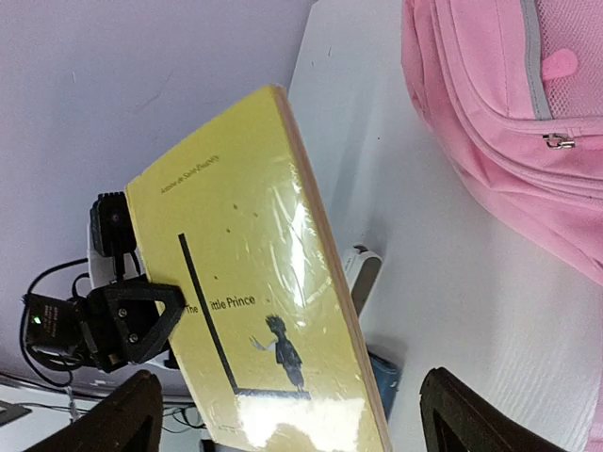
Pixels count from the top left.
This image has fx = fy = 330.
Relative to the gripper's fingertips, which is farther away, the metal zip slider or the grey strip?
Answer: The grey strip
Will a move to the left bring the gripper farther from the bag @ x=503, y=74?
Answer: Yes
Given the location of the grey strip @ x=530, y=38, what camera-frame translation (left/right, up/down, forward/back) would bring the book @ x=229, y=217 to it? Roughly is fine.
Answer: Right: 159 millimetres, up: 94 millimetres and back: 49 millimetres
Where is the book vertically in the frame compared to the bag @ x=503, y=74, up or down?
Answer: Down
